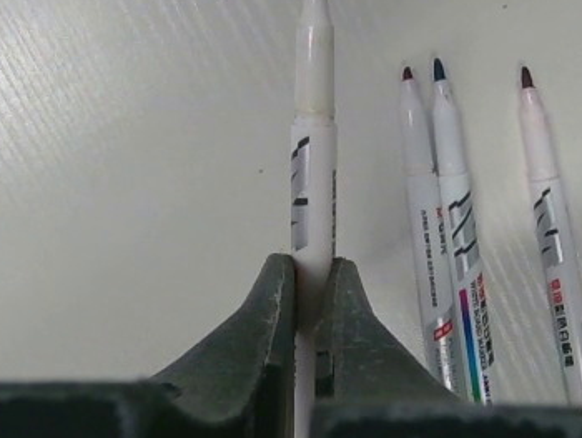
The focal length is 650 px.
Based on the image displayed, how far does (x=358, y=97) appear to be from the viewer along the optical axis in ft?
0.658

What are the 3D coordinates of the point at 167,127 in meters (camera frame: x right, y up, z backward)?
(-0.038, 0.028, -0.202)

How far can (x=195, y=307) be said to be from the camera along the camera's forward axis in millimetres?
209

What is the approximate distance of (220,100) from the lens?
0.201 m

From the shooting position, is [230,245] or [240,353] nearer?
[240,353]

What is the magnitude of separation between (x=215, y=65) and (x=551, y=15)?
0.107 m

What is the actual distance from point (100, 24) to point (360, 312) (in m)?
0.136

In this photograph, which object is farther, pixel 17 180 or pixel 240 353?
pixel 17 180

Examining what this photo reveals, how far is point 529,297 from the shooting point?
0.210m

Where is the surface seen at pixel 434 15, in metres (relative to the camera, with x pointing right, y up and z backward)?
(0.045, 0.063, -0.198)

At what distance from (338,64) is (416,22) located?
0.091ft

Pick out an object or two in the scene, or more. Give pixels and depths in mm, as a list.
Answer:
- grey-white pen (316, 109): 139 mm

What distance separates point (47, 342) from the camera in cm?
21.0

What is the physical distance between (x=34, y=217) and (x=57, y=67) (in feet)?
0.151

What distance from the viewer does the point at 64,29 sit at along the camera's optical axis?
7.81 inches

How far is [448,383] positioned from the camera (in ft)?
0.683

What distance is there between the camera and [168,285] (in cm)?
20.8
